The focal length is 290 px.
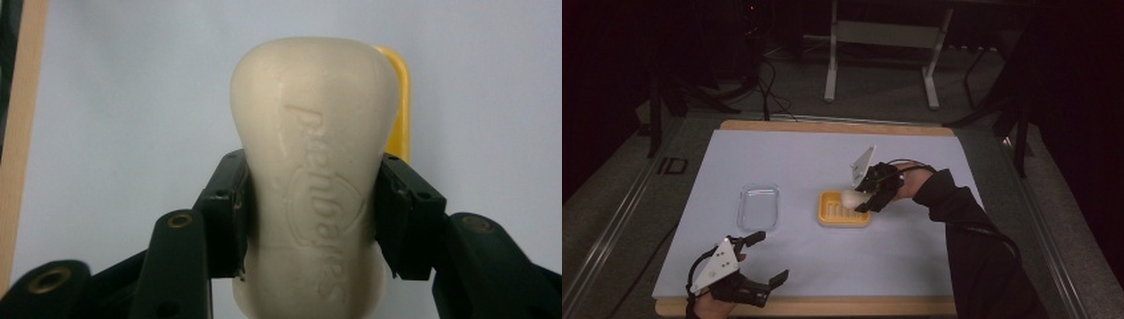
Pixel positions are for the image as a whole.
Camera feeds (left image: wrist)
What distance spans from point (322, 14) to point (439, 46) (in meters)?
0.098

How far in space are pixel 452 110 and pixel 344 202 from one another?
20.4 cm

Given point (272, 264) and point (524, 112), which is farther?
point (524, 112)

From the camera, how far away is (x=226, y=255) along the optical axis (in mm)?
68

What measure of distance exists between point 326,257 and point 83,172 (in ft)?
0.647

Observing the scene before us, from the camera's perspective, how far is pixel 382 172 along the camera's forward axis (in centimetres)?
7.9

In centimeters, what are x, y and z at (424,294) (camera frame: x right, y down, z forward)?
(10.7, 10.0, 21.2)

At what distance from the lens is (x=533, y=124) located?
0.759 ft

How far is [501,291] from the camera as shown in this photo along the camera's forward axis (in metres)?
0.048

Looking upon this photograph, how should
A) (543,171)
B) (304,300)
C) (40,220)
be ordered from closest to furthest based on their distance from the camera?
(304,300), (40,220), (543,171)

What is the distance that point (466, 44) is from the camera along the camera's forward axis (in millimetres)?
232

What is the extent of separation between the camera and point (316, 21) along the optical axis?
0.731ft

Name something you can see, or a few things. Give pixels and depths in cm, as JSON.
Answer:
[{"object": "yellow soap dish", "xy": [402, 132], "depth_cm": 18.3}]

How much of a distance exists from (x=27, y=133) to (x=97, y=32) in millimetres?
86

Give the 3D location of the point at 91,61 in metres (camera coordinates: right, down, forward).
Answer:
(-0.137, -0.070, 0.207)

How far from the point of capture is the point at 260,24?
219 millimetres

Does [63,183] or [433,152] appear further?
[433,152]

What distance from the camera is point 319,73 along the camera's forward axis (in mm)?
65
